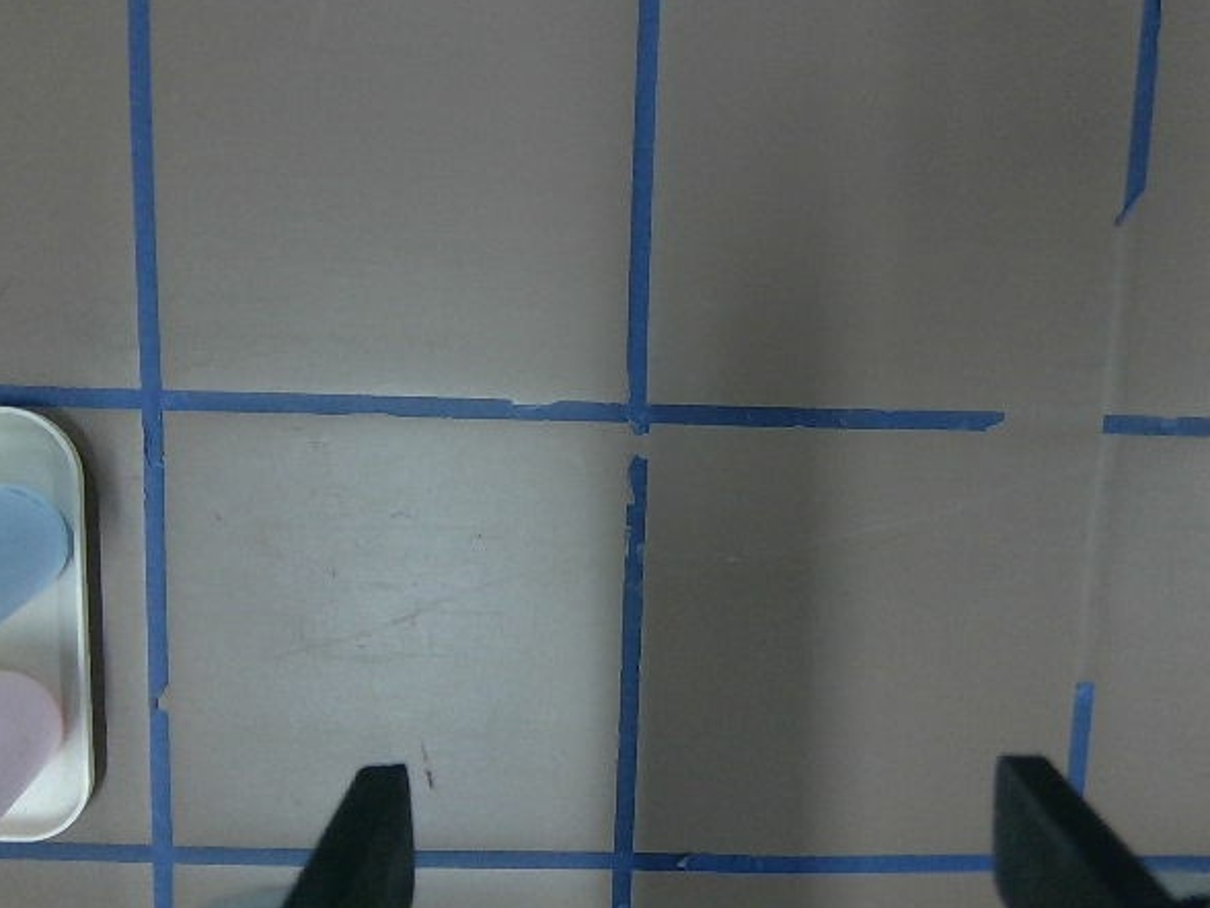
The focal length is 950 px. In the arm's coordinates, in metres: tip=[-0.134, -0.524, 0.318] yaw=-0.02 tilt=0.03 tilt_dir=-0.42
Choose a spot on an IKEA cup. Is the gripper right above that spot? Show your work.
IKEA cup: pixel (13, 533)
Where the gripper would land: (631, 478)
Error right in the image ~ -0.273 m
Error up in the image ~ -0.011 m
Image right, in the arm's axes = (cos(yaw), sin(yaw)) = (cos(-0.02), sin(-0.02)) = (1.000, -0.020)
Image up, in the arm's axes = (-sin(yaw), cos(yaw)) = (0.020, 1.000)
Move = error right * image right + error up * image up = -0.273 * (1.000, -0.020) + (-0.011) * (0.020, 1.000) = (-0.273, -0.006) m
Target = tip + move = (-0.134, -0.524) + (-0.273, -0.006) = (-0.407, -0.530) m
Distance to move = sqrt((-0.273)**2 + (-0.006)**2) = 0.273 m
Lined up (within 0.02 m)? 0.273 >= 0.02, so no
